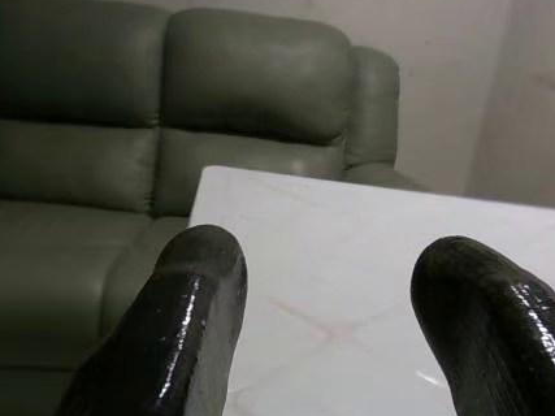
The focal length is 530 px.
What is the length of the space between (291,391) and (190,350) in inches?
10.94

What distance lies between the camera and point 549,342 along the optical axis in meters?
0.064

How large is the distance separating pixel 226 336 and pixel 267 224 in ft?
1.652

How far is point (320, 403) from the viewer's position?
31.7 centimetres

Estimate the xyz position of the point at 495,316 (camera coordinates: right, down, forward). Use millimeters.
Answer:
(30, 15, 72)

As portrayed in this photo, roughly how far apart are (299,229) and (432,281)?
493 millimetres

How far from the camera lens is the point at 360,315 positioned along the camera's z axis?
1.377 ft

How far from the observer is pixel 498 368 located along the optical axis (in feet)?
0.227

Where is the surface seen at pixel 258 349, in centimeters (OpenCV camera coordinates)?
(-1.3, 9.7, 36.0)

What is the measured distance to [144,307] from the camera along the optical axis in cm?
7.1

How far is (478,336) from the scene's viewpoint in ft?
0.251

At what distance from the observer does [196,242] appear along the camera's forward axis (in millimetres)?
90

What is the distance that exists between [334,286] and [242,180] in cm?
33.6

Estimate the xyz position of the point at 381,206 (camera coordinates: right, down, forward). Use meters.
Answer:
(0.153, -0.002, 0.768)

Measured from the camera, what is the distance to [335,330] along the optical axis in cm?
39.3

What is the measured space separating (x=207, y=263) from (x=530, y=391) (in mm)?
48

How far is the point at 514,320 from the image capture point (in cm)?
6.9
